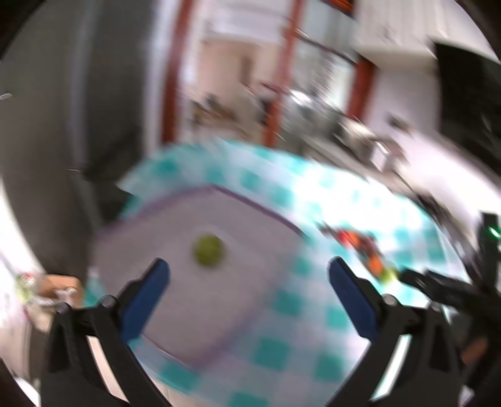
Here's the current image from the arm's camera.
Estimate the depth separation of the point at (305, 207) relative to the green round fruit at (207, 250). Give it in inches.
8.8in
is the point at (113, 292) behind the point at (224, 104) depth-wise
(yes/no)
no
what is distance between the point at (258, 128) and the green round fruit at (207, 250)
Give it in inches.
79.5in
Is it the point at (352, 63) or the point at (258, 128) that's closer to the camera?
the point at (352, 63)
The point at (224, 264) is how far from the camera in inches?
15.6in
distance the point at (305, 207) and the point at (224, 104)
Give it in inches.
177.0in
